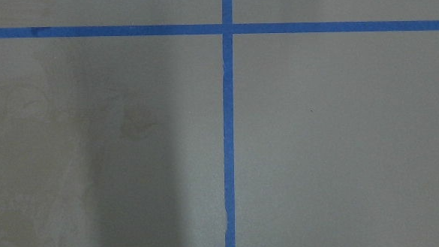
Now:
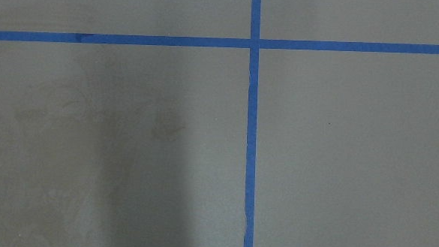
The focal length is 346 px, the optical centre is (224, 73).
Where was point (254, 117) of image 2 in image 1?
[229, 108]
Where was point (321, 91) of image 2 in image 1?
[301, 77]
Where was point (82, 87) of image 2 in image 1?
[43, 85]
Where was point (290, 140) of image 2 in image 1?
[269, 130]
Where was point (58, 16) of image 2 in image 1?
[11, 9]
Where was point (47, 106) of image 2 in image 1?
[6, 108]
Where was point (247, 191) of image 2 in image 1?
[226, 186]
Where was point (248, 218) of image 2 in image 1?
[228, 214]
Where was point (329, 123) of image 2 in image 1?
[311, 111]
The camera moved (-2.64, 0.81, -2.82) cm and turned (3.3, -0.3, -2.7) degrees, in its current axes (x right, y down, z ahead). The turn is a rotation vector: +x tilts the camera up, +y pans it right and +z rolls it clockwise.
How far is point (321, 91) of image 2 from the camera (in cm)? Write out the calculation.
Same point in image 1: (301, 77)
Lens distortion: small
With the camera's turn undone = (301, 77) rotated by (-3.3, 0.3, 2.7) degrees = (302, 101)
Shift in x = 302 - 321 = -19 px
Pixels from centre = 302 - 224 = 78 px
Depth = (focal length × move right - pixels from centre × move ahead) / shift = (346 × (-2.64) - 78 × (-2.82)) / (-19) = (-913.44 - (-219.96)) / (-19) = -693.48 / (-19) = 36.5 cm
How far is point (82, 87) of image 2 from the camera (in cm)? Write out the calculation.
Same point in image 1: (43, 85)
Lens distortion: small
With the camera's turn undone = (43, 85) rotated by (-3.3, 0.3, 2.7) degrees = (44, 96)
Shift in x = 44 - 82 = -38 px
Pixels from centre = 44 - 224 = -180 px
Depth = (focal length × move right - pixels from centre × move ahead) / shift = (346 × (-2.64) - (-180) × (-2.82)) / (-38) = (-913.44 - 507.6) / (-38) = -1421.04 / (-38) = 37.4 cm
